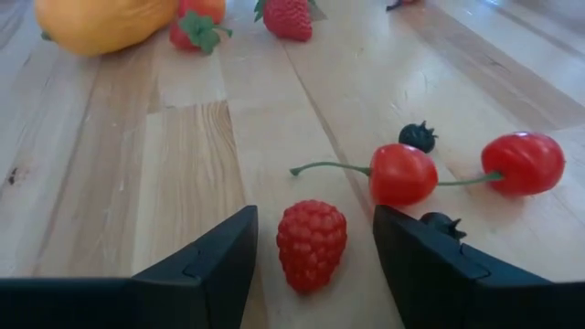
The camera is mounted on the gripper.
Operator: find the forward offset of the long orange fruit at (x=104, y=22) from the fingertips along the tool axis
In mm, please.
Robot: 99
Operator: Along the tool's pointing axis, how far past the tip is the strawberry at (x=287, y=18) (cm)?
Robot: 11.8
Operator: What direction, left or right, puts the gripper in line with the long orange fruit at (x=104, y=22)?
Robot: left
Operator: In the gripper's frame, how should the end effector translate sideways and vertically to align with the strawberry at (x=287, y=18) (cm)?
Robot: left: 1.5 / up: 8.1
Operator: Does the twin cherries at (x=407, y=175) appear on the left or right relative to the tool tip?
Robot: right
